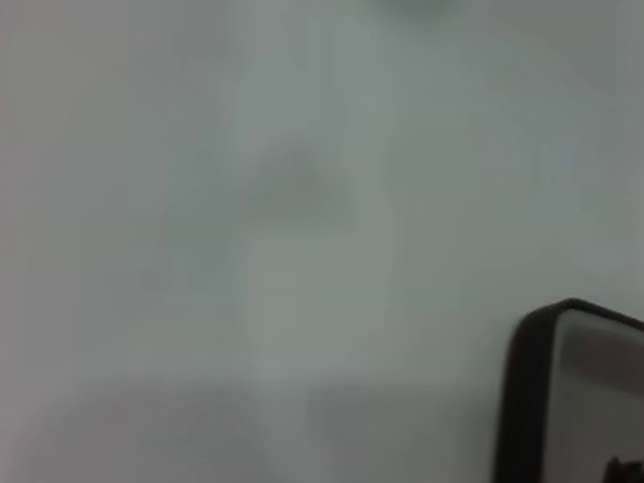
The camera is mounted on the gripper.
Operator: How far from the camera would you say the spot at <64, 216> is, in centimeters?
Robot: roughly 18.5 centimeters
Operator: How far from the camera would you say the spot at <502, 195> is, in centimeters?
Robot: roughly 23.3 centimeters
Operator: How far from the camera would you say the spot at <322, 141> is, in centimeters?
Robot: roughly 21.3 centimeters
